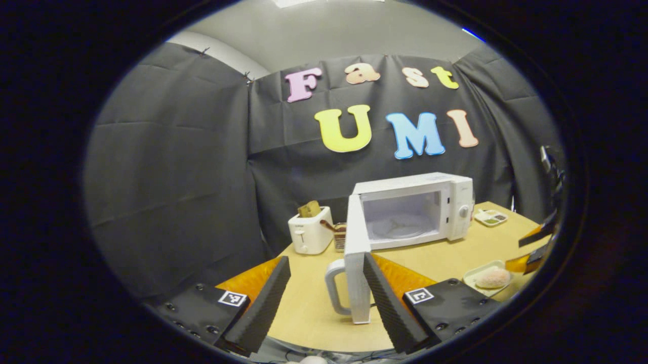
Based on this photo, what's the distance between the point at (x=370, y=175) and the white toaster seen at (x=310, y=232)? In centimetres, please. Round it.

around 52 centimeters

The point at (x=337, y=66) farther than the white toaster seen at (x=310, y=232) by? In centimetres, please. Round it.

around 35 centimeters

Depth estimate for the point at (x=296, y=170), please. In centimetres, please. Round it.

around 97 centimeters

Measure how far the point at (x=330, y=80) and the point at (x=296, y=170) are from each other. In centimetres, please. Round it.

around 79 centimeters

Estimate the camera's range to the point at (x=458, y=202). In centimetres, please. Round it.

around 40 centimeters

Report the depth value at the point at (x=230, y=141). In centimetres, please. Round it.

around 84 centimeters

